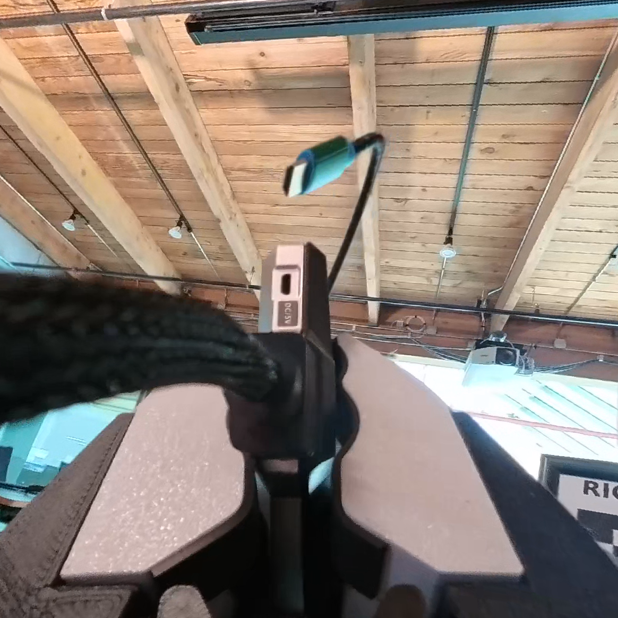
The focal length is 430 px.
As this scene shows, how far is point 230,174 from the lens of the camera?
371.2cm

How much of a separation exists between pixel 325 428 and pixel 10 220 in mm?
5480

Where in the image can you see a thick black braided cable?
(7, 355)

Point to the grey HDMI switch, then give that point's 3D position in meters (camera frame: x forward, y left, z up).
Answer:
[285,295], at (0.108, 0.006, 0.002)

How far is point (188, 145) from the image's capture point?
3.18 m

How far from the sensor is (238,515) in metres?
0.07

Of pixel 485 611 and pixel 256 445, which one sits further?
pixel 256 445

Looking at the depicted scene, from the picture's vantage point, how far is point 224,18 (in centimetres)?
223.8

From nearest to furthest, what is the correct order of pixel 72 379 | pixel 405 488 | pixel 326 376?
pixel 72 379 → pixel 405 488 → pixel 326 376

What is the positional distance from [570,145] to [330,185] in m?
1.60

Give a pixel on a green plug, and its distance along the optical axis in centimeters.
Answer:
(316, 168), 10.2 centimeters

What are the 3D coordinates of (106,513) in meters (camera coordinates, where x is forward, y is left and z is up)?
(0.066, 0.034, -0.035)

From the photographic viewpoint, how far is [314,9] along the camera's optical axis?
208.8 centimetres

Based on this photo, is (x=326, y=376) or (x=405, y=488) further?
(x=326, y=376)

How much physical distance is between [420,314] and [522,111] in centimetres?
237.9

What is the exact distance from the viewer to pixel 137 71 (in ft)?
10.10

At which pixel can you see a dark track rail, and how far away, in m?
[448,8], 1.986 m

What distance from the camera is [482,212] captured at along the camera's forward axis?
3.44 meters

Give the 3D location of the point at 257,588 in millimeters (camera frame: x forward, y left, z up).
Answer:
(86, 11, -63)

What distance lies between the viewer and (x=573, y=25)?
233.0 cm

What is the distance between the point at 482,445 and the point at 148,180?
14.153 feet
